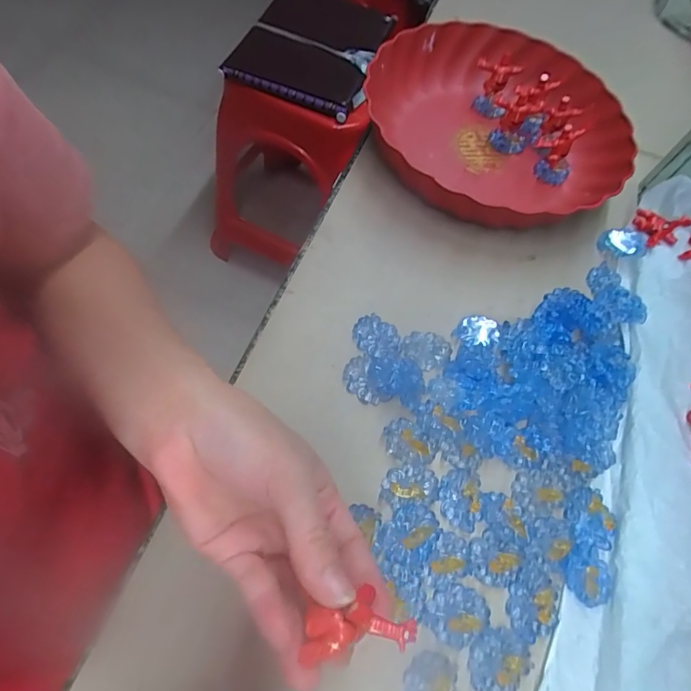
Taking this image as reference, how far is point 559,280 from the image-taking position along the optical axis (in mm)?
391

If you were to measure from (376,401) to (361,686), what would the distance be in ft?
0.543

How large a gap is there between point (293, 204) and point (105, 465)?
3.866 feet

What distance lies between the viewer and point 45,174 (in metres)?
0.250

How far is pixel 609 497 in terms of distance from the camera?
0.313 meters

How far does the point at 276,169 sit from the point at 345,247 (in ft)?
3.604

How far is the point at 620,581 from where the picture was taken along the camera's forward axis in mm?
284

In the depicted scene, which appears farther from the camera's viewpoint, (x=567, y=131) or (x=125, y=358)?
(x=567, y=131)

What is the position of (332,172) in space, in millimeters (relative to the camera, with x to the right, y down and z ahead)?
(-23, -323, 857)

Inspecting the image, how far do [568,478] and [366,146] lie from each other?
325mm

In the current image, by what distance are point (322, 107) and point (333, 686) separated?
812mm

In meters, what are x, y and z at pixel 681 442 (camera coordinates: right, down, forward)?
(0.236, 0.068, 0.322)

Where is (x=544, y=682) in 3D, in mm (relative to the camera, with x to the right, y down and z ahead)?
(113, 192, 261)

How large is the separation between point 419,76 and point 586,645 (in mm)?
492

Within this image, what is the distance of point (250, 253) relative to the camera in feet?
3.915

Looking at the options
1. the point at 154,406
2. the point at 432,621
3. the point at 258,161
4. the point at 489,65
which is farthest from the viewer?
the point at 258,161

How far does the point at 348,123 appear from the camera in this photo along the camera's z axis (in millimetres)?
799

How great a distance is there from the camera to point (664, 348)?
1.171 ft

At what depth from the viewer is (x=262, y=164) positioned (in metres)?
1.379

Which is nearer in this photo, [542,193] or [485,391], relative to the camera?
[485,391]

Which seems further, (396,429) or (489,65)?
(489,65)

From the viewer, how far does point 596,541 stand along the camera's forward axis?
0.297 metres

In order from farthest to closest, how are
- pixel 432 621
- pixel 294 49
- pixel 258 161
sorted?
pixel 258 161 → pixel 294 49 → pixel 432 621
